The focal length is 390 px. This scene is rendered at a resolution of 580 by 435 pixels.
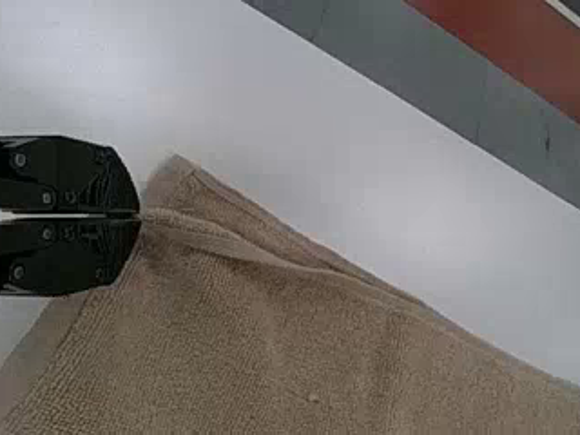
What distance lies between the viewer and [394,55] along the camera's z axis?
1.689 m

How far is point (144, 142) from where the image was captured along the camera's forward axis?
0.251 meters

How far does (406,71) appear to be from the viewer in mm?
1688

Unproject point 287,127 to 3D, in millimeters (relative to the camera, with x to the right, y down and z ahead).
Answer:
(-2, -69, 301)

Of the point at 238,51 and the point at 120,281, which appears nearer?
the point at 120,281

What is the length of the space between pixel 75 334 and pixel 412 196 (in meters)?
0.263

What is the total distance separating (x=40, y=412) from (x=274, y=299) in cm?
13.6

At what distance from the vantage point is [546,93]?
6.912 ft

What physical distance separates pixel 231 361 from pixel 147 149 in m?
0.142

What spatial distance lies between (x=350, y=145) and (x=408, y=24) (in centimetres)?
176.5

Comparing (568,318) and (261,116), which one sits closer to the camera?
(261,116)

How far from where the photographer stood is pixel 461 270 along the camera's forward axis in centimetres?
32.8

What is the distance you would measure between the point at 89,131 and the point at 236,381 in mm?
175

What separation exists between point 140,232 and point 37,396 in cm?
9.6

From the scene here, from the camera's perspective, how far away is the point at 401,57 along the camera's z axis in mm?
1705

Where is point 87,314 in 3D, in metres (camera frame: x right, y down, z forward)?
(-0.107, 0.051, 0.202)

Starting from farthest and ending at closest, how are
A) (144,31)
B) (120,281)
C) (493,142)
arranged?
(493,142) → (144,31) → (120,281)

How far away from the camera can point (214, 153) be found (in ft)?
0.883

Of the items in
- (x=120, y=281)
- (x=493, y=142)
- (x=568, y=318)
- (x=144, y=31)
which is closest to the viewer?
(x=120, y=281)

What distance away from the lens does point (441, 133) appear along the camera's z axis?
371 millimetres

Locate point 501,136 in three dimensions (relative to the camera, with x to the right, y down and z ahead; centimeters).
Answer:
(95.3, -36.6, 181.4)

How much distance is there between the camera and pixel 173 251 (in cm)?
23.2
